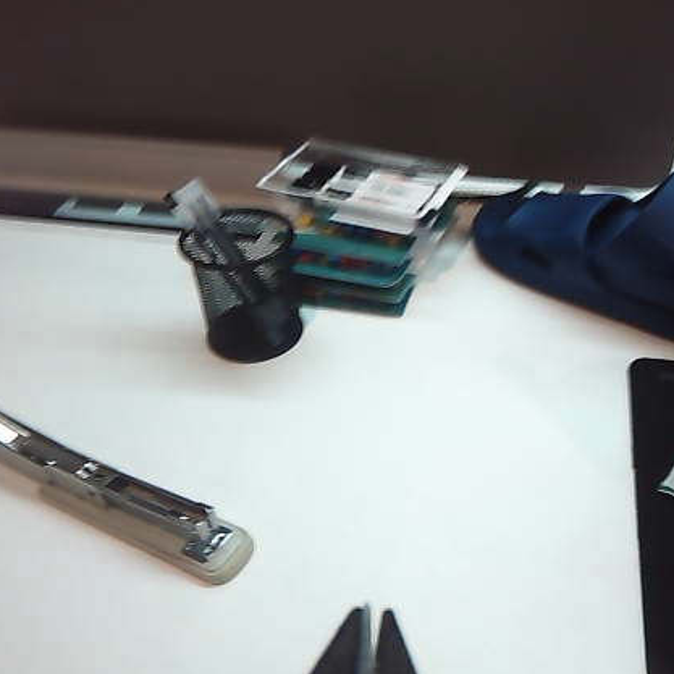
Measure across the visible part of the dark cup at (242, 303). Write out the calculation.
Real span ≈ 12.6 cm
Edges: (234, 210), (247, 361)
Span in the image = sqrt((247 - 234)^2 + (361 - 210)^2) = 152 px
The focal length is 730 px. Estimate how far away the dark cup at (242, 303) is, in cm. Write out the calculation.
Distance = focal length * real span / span in the image = 730 * 12.6 / 152 = 60.5 cm
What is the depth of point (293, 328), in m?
0.631
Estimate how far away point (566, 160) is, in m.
0.785
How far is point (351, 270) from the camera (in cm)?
67.1
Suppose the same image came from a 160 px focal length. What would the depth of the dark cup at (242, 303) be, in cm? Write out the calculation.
Distance = focal length * real span / span in the image = 160 * 12.6 / 152 = 13.3 cm
